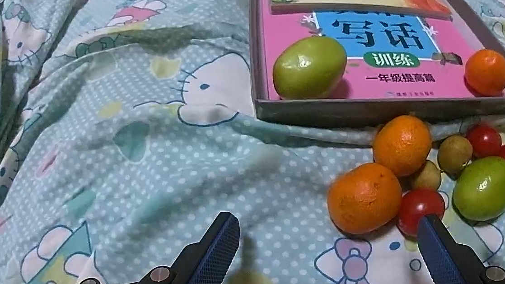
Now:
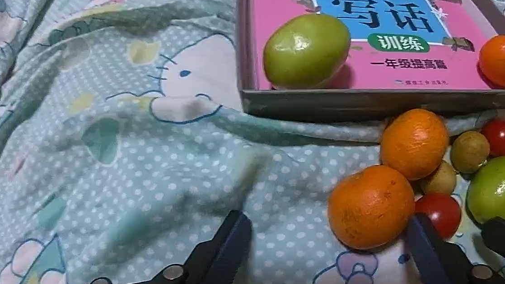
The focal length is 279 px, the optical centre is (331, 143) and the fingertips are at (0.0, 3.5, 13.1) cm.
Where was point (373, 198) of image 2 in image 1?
[364, 188]
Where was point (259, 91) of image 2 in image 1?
[270, 101]
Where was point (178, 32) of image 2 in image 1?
[196, 51]
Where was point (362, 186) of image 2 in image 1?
[356, 179]
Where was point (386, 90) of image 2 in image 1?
[379, 100]
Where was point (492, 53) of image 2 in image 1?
[476, 65]
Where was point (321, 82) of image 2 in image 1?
[322, 94]
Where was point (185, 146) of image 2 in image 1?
[206, 145]
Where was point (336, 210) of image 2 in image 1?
[334, 199]
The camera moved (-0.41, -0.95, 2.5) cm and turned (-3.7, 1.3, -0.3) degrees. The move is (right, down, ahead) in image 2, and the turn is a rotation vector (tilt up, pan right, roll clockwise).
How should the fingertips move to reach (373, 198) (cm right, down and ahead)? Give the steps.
Match in image 1: (364, 188)
Lens distortion: small
With the camera's turn undone = (364, 188) rotated by (3.7, -1.3, 0.3) degrees = (357, 170)
Disparity in y = 170 - 198 = -28 px
Pixels from centre = 170 - 143 = 27 px
Depth = (focal length * move down - pixels from centre * move ahead) / disparity = (279 * (-0.95) - 27 * 2.5) / (-28) = (-265.05 - 67.5) / (-28) = -332.55 / (-28) = 11.9 cm
Right of the camera = (x - centre x) * depth / focal length = (373 - 331) * 11.9 / 279 = 1.8 cm
Down from the camera = (y - centre y) * depth / focal length = (198 - 143) * 11.9 / 279 = 2.3 cm
From the fingertips = (right, down, depth) - fingertips = (1.8, 2.3, 11.9) - (0.0, 3.5, 13.1) = (1.8, -1.2, -1.2) cm
Between the fingers? maybe
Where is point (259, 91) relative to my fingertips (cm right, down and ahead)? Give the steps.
Match in image 1: (270, 101)
Lens distortion: small
With the camera's turn undone = (270, 101) rotated by (3.7, -1.3, 0.3) degrees = (263, 82)
Disparity in y = 82 - 91 = -9 px, too small to triangulate
Estimated depth ~ 11.5 cm
Right of the camera = (x - centre x) * depth / focal length = (259 - 331) * 11.5 / 279 = -3.0 cm
Down from the camera = (y - centre y) * depth / focal length = (91 - 143) * 11.5 / 279 = -2.1 cm
From the fingertips = (right, down, depth) - fingertips = (-3.0, -2.1, 11.5) - (0.0, 3.5, 13.1) = (-3.0, -5.6, -1.6) cm
Between the fingers? no
